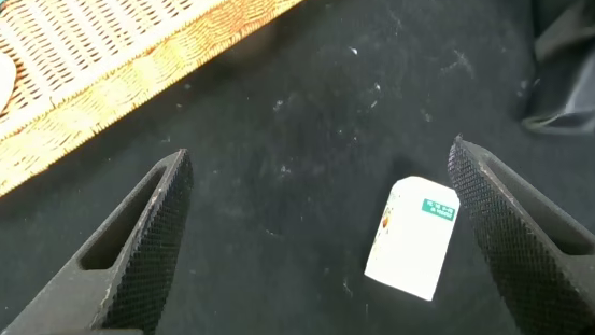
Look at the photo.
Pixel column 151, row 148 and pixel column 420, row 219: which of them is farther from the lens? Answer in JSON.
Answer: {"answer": "pixel column 151, row 148"}
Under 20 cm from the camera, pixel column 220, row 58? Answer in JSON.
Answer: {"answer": false}
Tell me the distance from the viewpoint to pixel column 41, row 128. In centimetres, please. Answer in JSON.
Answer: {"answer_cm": 23.3}
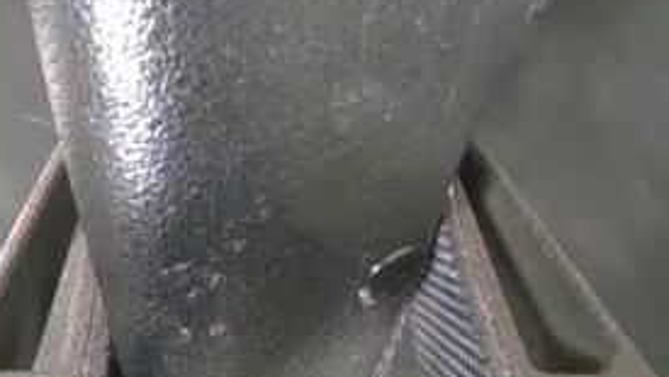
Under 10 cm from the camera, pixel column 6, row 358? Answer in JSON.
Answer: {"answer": true}
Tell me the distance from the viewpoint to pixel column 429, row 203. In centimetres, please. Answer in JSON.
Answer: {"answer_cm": 8.6}
